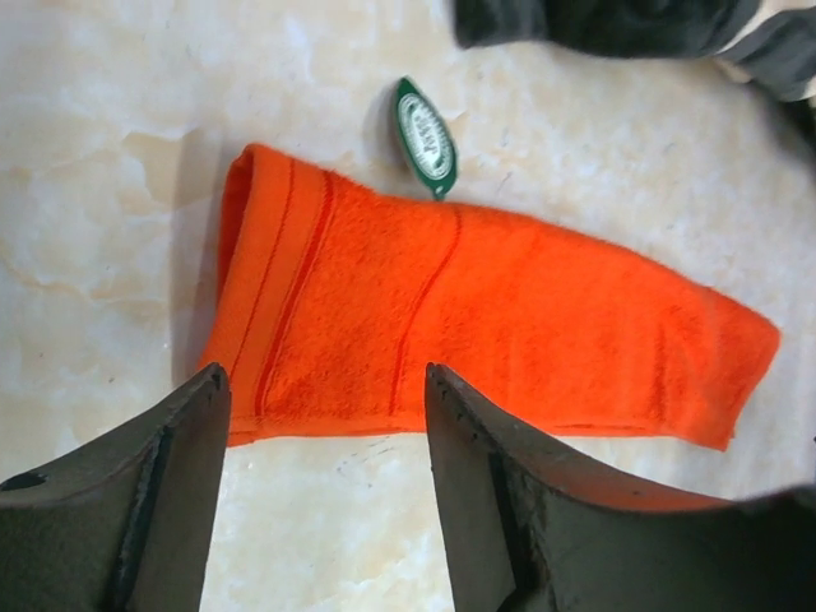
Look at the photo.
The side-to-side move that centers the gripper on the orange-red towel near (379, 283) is 2.2 centimetres to the right.
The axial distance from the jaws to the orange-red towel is 8.0 centimetres.
